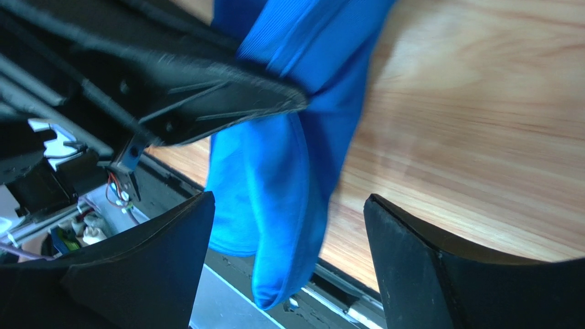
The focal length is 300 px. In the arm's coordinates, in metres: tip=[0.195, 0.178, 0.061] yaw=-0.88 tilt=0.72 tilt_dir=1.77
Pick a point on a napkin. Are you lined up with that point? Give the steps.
Napkin: pixel (288, 185)
Where the gripper would land if it went straight down: (310, 179)
Gap right in the picture ≈ -0.010 m
Gap up in the picture ≈ -0.006 m
Picture right, in the arm's axes = (cos(yaw), sin(yaw)) = (cos(-0.88), sin(-0.88)) = (0.637, -0.771)
Picture up, in the arm's axes = (-sin(yaw), cos(yaw)) = (0.771, 0.637)
Move = gap right × picture right + gap up × picture up = -0.010 × (0.637, -0.771) + (-0.006) × (0.771, 0.637) = (-0.011, 0.004) m
Target = tip + move = (0.195, 0.178) + (-0.011, 0.004) = (0.184, 0.182) m
Length of the move = √((-0.011)² + 0.004²) = 0.012 m
Lined up (within 0.02 m)? 0.012 < 0.02, so yes
